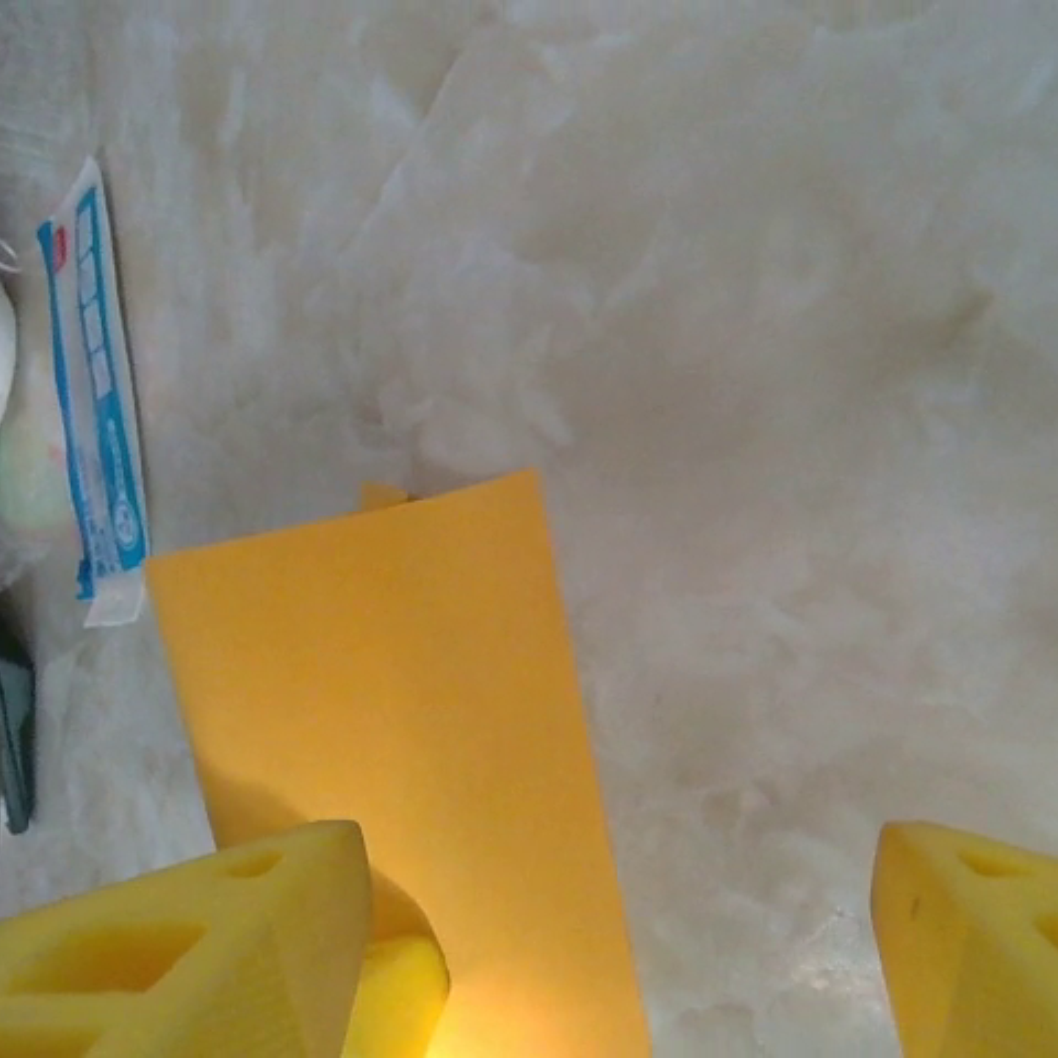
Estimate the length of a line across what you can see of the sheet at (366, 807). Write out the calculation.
True size ≈ 8.1 cm
Edge pixels: (216, 838), (594, 762)
Size in the image = √((594 - 216)² + (838 - 762)²) = 386 px
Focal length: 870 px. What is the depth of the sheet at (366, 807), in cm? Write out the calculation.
Depth = focal length · true size / size in the image = 870 · 8.1 / 386 = 18.3 cm
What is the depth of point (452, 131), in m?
0.198
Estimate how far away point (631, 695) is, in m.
0.172
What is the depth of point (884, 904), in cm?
9.1
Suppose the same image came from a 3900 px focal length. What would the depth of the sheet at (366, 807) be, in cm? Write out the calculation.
Depth = focal length · true size / size in the image = 3900 · 8.1 / 386 = 81.8 cm
